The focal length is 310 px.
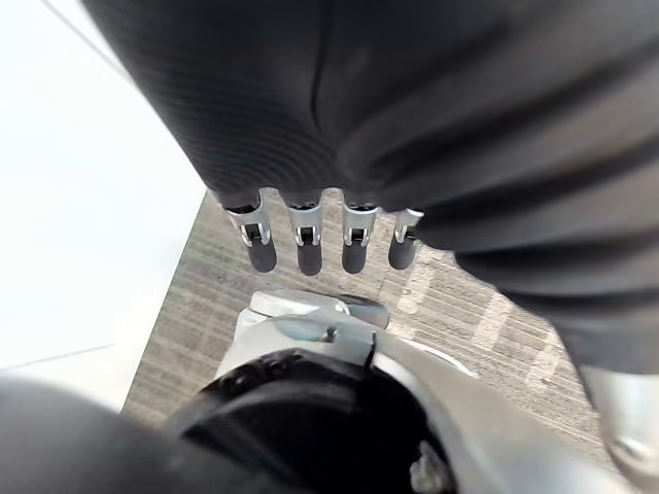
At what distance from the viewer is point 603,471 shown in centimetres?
8.2

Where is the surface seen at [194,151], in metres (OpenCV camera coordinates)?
(-0.037, -0.027, 0.081)

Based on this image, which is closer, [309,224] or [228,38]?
[228,38]

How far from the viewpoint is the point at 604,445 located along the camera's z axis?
0.083m

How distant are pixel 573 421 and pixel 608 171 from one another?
32.11 inches

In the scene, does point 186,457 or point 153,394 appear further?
point 153,394

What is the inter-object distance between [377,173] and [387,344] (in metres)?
0.071

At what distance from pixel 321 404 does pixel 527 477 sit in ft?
0.195

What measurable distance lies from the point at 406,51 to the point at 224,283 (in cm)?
70.6

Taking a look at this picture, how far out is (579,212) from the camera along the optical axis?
56 mm

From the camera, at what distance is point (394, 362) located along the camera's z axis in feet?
0.356

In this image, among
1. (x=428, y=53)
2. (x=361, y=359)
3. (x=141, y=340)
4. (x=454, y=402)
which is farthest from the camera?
(x=141, y=340)

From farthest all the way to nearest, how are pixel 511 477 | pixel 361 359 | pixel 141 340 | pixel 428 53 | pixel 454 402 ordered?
pixel 141 340
pixel 361 359
pixel 454 402
pixel 511 477
pixel 428 53

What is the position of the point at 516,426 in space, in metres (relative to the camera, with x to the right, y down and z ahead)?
(0.048, 0.047, 0.084)

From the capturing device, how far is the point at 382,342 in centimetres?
12.1

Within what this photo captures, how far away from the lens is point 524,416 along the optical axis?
0.299 feet

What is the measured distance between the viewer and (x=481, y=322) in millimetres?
667

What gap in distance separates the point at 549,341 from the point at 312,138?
0.760 m

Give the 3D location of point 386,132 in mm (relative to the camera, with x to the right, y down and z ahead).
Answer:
(10, -24, 62)

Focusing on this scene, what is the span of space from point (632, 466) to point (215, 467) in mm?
102

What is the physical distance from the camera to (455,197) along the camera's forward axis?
6.7 centimetres

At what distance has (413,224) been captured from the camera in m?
0.086

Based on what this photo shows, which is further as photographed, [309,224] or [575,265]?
[309,224]
